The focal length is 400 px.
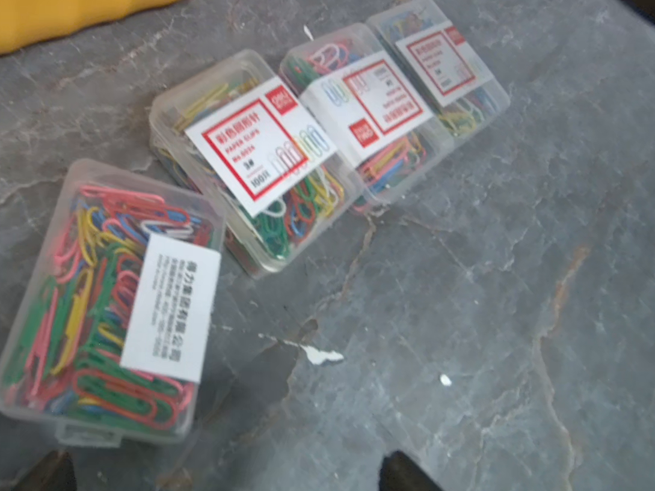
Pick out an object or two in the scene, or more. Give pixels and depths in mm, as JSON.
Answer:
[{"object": "table", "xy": [591, 309], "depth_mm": 241}]

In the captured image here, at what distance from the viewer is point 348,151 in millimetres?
159

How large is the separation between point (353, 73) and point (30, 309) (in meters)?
0.146

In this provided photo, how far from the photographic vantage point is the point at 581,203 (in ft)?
0.888

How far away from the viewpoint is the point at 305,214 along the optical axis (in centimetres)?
14.4

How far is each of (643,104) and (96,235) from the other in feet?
1.281

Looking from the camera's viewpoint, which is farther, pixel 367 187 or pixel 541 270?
pixel 541 270

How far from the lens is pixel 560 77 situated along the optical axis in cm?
31.3

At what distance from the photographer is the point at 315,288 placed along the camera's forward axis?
0.161 m

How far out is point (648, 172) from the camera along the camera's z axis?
0.320 metres

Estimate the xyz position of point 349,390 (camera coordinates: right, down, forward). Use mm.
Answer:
(6, 49, 155)

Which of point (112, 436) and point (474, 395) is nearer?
point (112, 436)

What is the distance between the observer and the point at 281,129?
146 mm

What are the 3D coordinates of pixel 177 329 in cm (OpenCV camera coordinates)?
(-4.3, 2.2, 10.9)

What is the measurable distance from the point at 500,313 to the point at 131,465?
167 millimetres

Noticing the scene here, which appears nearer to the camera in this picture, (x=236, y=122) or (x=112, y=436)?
(x=112, y=436)

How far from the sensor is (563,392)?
0.210m

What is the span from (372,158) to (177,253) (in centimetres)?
8.6
